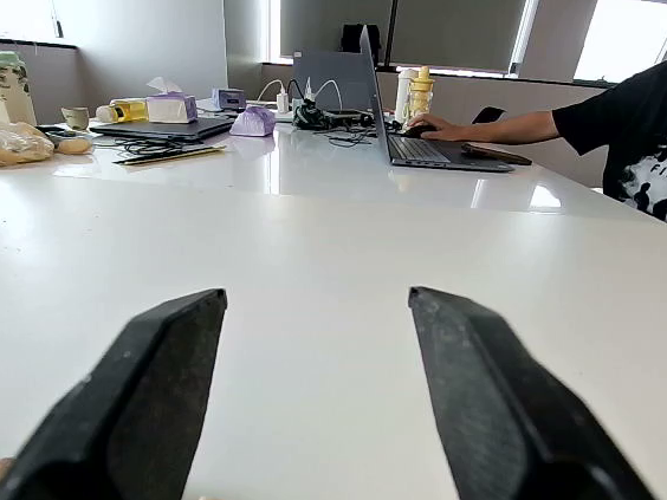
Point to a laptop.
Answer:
(376, 99)

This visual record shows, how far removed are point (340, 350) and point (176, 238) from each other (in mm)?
209

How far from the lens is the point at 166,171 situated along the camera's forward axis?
0.546 metres

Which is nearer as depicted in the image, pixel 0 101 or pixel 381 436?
pixel 381 436

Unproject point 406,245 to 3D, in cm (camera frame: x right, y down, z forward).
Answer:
(7.2, -0.4, 35.7)

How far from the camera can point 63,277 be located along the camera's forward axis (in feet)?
0.860

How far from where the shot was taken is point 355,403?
6.82 inches

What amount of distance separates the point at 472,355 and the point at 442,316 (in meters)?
0.015

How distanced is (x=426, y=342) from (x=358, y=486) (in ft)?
0.280

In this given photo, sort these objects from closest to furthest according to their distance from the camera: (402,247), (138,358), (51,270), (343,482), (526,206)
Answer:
(138,358), (343,482), (51,270), (402,247), (526,206)

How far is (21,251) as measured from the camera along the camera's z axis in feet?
0.961

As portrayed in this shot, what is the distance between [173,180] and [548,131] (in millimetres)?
876

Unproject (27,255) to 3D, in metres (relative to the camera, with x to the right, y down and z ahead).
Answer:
(-0.244, 0.005, 0.286)

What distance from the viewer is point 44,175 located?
0.494 metres

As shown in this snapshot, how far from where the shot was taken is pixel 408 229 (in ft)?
1.292

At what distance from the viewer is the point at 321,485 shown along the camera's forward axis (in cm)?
13.6

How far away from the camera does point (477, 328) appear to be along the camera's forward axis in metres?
0.069

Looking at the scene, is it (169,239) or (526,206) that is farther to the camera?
(526,206)
